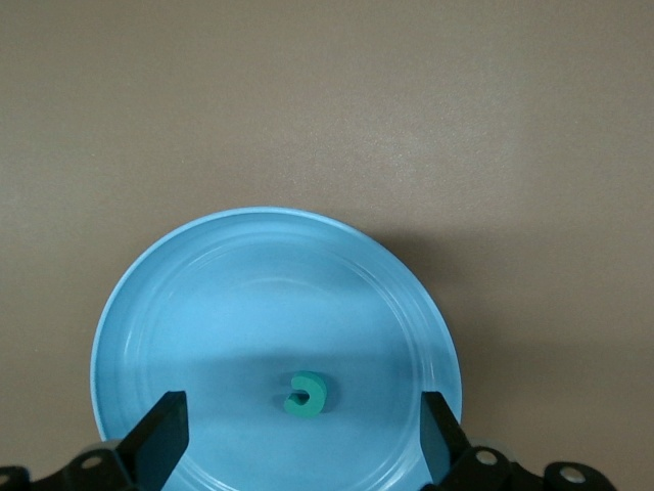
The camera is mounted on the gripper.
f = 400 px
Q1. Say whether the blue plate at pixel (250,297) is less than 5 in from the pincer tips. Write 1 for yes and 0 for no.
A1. 1

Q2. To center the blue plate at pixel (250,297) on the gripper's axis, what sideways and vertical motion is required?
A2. left by 1.4 in / up by 1.2 in

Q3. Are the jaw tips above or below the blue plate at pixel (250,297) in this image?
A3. below

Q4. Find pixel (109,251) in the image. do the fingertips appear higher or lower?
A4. lower

